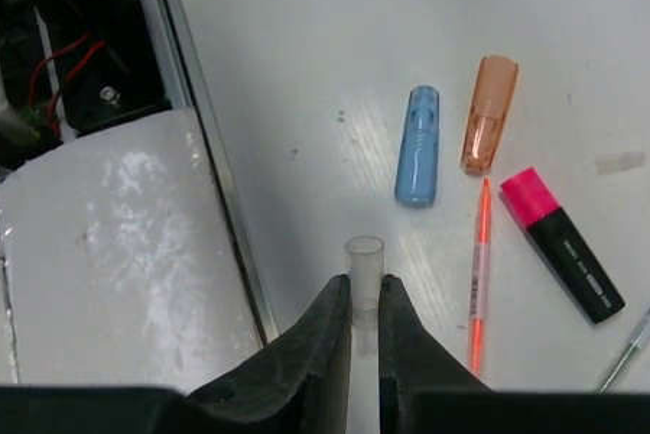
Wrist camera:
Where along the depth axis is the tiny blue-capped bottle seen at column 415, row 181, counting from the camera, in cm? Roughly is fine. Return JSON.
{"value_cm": 37}
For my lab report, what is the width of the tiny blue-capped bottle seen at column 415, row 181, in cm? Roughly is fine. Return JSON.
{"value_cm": 2}
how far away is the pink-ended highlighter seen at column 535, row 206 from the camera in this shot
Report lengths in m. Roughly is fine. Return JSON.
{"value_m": 0.36}
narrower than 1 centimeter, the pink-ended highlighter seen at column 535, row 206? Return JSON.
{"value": false}
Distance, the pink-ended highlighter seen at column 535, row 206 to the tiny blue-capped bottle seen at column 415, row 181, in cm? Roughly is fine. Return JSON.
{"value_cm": 8}
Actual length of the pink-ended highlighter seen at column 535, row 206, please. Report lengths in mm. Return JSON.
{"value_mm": 104}
